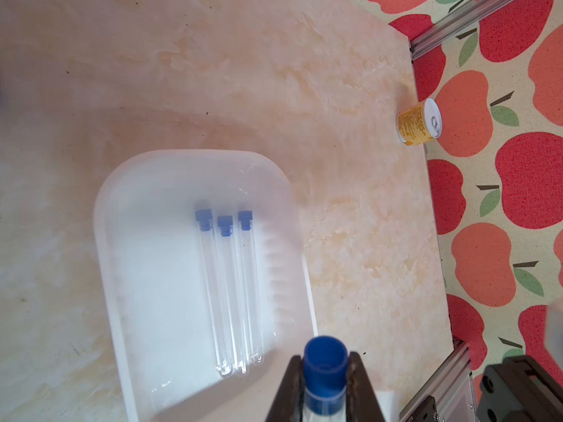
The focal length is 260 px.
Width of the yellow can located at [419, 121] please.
Best guess: 9.5 centimeters.
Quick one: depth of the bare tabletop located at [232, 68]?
It's roughly 31.6 centimeters from the lens.
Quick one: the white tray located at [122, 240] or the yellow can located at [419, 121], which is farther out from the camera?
It's the yellow can.
